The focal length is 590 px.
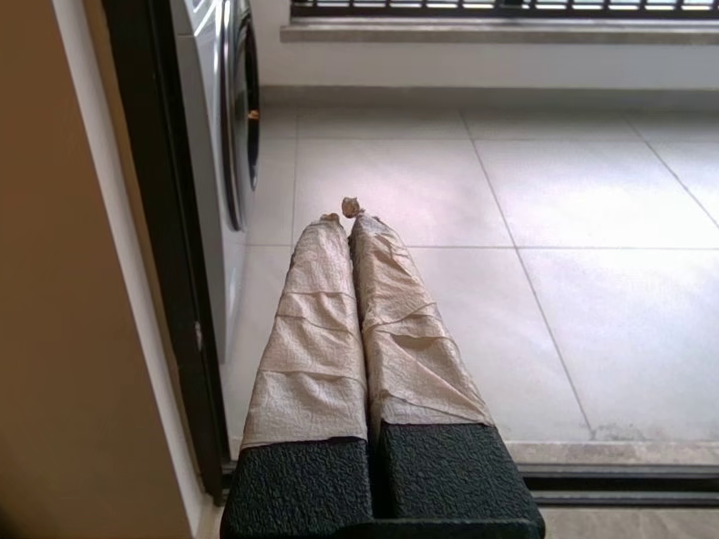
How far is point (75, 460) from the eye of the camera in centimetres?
65.4

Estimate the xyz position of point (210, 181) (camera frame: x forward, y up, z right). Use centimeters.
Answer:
(90.1, 13.6, -23.3)

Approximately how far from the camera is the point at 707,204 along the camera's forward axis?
1.76 metres

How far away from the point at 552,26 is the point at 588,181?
1.753 feet

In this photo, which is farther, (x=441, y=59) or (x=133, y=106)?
(x=441, y=59)

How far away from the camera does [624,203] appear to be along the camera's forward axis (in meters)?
1.73

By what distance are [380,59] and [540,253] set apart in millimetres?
855

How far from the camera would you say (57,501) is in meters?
0.71

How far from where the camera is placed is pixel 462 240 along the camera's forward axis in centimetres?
157.9

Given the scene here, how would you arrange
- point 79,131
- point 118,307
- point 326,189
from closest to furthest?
point 79,131, point 118,307, point 326,189

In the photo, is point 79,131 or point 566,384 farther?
point 566,384

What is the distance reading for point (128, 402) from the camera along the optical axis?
0.60m

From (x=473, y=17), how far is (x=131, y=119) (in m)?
1.73

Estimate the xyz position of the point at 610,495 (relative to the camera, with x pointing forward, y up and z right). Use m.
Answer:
(1.072, -0.393, 0.430)

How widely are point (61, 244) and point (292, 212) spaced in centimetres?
117.4

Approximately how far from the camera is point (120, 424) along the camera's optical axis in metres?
0.62

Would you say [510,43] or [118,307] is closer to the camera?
[118,307]

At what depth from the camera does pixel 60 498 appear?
0.70m

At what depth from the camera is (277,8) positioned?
185.2 centimetres

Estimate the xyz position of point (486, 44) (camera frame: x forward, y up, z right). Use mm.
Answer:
(1949, 725, 400)

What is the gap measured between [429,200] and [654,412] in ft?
2.51

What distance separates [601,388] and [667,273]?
1.438 feet

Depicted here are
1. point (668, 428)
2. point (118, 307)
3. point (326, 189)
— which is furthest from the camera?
point (326, 189)
